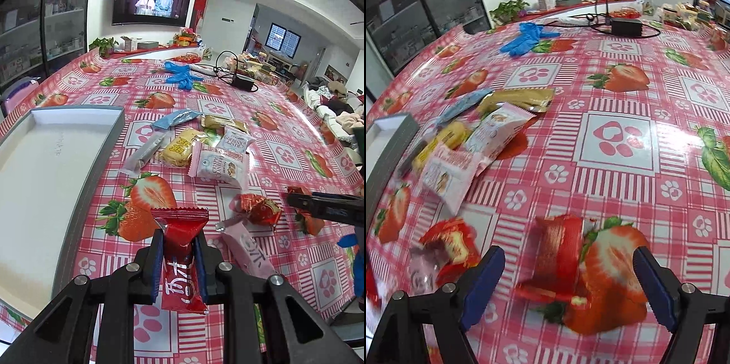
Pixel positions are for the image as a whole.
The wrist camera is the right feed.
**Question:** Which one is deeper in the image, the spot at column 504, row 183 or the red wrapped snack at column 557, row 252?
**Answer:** The spot at column 504, row 183

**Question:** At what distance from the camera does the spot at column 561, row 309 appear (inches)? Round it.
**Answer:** 4 in

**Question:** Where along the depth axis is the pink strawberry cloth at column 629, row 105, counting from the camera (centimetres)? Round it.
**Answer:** 19 cm

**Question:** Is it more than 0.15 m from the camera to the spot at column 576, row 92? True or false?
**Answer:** True

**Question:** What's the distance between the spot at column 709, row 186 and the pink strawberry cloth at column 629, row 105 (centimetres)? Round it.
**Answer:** 12 cm

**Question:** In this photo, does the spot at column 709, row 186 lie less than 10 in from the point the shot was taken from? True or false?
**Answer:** True

